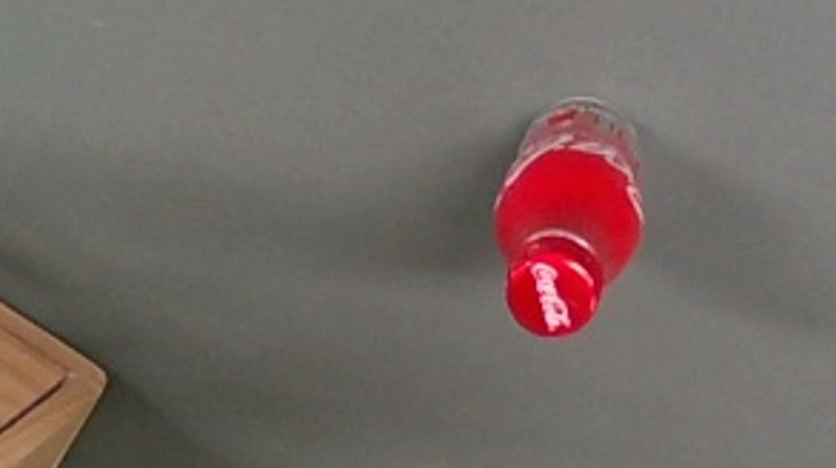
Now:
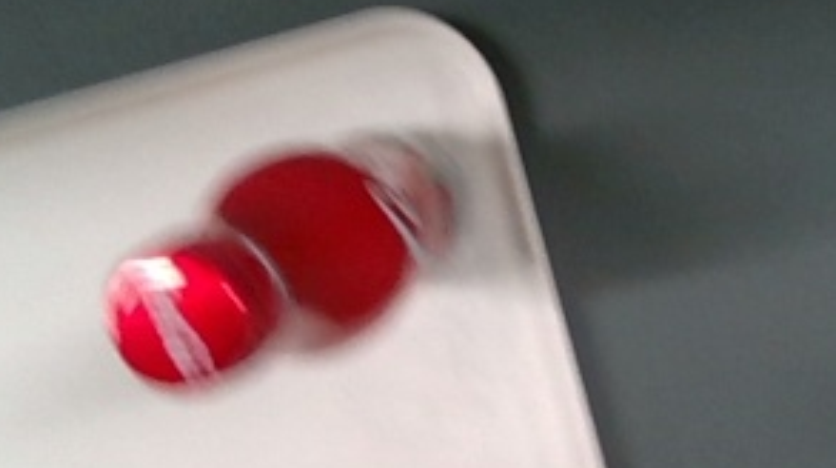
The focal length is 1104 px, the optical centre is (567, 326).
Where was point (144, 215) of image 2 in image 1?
out of view
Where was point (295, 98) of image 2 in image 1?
out of view
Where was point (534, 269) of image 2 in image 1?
out of view
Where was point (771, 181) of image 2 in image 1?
out of view
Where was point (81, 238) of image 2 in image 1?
out of view
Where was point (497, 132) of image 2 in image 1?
out of view
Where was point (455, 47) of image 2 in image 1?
out of view
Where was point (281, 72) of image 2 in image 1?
out of view
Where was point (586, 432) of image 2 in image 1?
out of view
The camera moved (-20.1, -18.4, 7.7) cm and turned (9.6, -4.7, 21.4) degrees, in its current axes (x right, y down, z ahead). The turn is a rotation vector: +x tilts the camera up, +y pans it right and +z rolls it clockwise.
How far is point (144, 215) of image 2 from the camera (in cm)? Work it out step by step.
In image 1: out of view, so can't triangulate
Depth by eye: about 36.8 cm
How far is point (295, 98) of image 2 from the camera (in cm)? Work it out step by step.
In image 1: out of view, so can't triangulate
Depth by eye: about 35.9 cm
